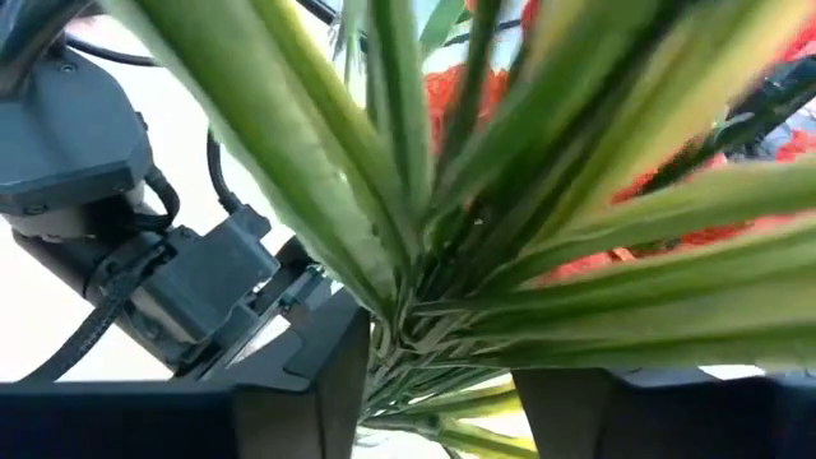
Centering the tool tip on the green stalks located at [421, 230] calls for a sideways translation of 0.8cm to the left.
